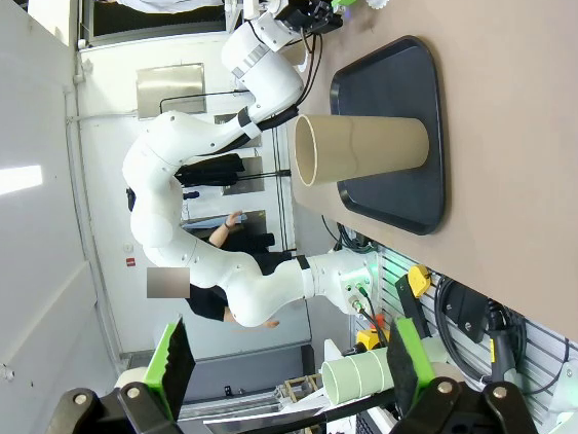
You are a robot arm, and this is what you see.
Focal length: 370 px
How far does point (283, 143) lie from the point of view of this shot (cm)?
422.7 cm.
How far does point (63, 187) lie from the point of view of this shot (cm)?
339.2 cm.
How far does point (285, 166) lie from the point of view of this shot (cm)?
425.5 cm.
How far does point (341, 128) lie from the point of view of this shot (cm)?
41.1 cm.
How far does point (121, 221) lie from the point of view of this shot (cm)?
404.6 cm.
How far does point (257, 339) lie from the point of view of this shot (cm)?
452.4 cm.
